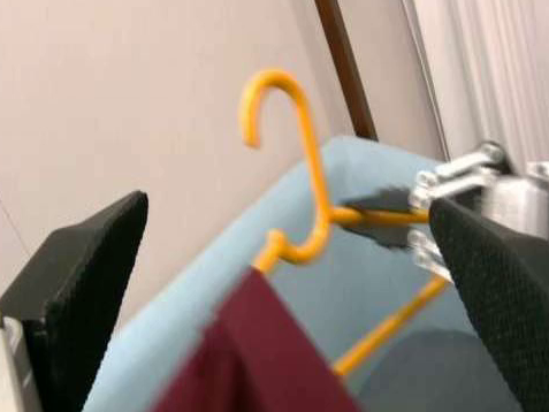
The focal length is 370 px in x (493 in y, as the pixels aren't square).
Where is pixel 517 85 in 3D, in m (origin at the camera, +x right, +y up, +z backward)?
(0.679, 0.252, -1.068)

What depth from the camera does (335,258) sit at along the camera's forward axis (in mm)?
810

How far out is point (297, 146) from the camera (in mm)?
925

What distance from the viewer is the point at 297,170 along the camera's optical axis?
851mm

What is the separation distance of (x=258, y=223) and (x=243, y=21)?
1.151 ft

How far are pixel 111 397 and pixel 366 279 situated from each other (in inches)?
21.72

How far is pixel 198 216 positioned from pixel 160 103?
18.9cm

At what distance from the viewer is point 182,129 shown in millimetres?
751

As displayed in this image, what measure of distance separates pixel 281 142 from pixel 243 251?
267 mm

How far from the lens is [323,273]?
79.1 centimetres

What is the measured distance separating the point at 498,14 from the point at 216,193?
2.725 ft

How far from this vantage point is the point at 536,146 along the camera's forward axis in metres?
1.115

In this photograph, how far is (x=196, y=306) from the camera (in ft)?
2.137

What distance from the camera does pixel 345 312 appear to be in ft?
2.679

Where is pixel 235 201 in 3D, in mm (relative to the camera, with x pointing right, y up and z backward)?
(-87, 6, -821)

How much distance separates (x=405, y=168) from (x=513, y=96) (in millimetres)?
545

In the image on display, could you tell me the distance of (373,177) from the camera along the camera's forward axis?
0.809 m

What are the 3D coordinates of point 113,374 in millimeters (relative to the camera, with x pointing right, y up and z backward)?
(-257, -202, -575)
